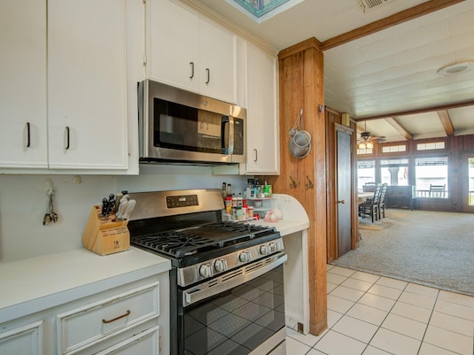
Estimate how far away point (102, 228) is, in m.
1.39
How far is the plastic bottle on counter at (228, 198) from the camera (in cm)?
217.8
